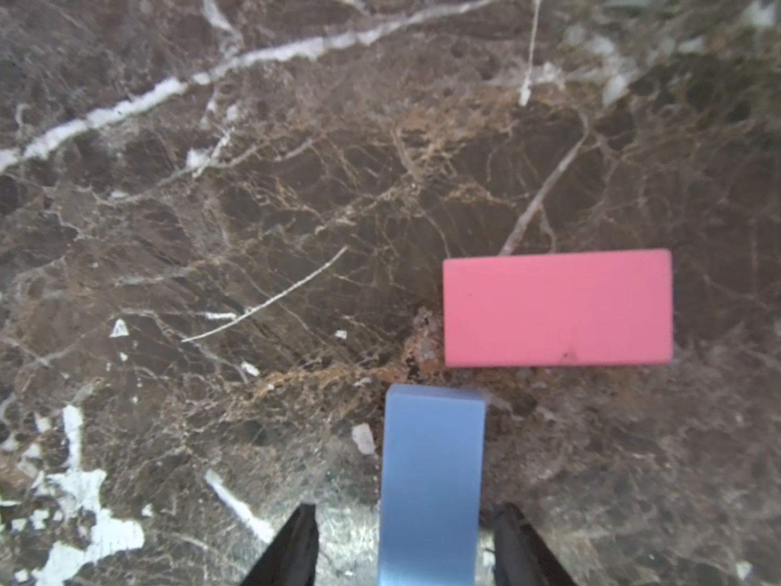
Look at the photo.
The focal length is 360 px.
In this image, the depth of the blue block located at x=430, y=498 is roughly ten centimetres.
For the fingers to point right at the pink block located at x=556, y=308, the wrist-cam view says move up.
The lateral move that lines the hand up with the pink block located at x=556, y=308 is four centimetres right.
